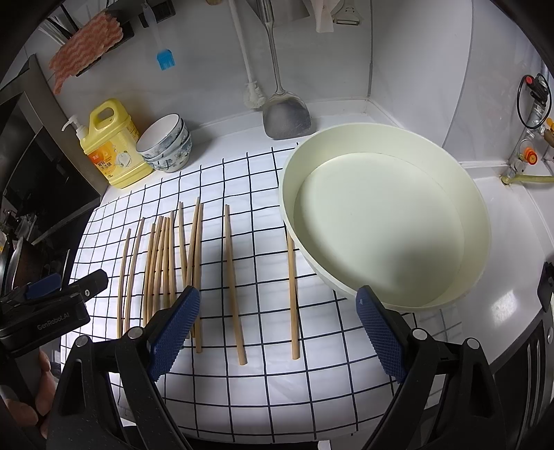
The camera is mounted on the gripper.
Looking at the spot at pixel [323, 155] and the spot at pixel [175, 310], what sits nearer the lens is the spot at pixel [175, 310].
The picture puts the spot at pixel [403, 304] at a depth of eight inches.
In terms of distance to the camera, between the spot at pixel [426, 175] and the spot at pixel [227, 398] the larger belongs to the spot at pixel [426, 175].
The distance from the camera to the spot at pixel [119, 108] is eleven inches.
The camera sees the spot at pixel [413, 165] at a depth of twelve inches.
